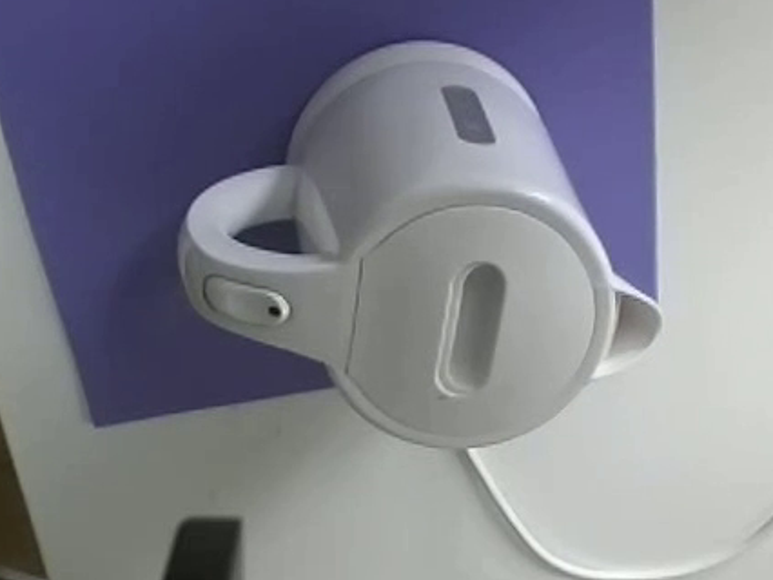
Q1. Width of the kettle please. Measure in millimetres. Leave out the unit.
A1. 137

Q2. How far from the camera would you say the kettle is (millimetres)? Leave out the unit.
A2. 528

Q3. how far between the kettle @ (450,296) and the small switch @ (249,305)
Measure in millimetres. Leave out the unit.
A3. 81

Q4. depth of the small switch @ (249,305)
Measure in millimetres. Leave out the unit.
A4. 535

